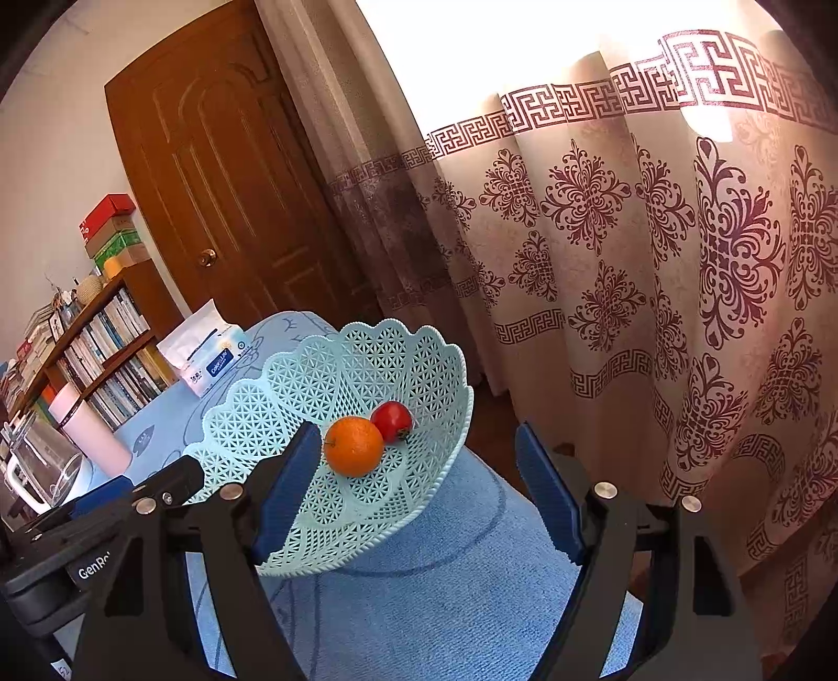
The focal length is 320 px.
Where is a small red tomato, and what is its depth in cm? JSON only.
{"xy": [394, 421], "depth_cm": 21.0}
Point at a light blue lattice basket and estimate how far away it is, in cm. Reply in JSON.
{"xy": [344, 374], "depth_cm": 27.6}
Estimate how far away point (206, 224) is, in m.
1.04
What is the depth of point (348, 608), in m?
0.12
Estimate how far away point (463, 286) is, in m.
0.91
